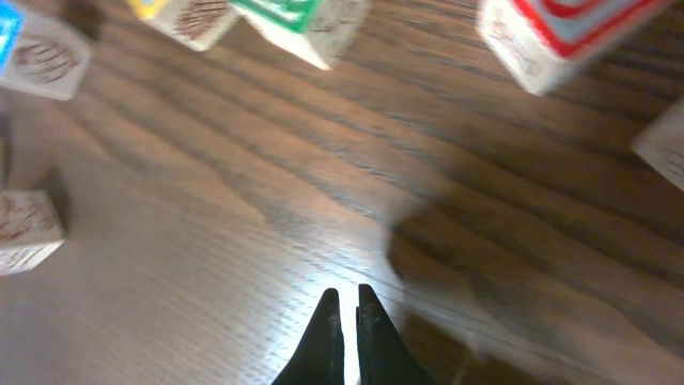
Depth order question: does the spot at pixel (259, 63) come after the spot at pixel (487, 253) going away from the camera? (yes/no) Yes.
Could you estimate how far the spot at pixel (366, 263) is from the camera? (in m) Just the number. 0.126
Estimate the real-world distance between the spot at pixel (366, 263) and the spot at pixel (487, 253). (in m) Just the number. 0.041
Estimate depth: the spot at pixel (230, 355). (in m) Just the number. 0.143
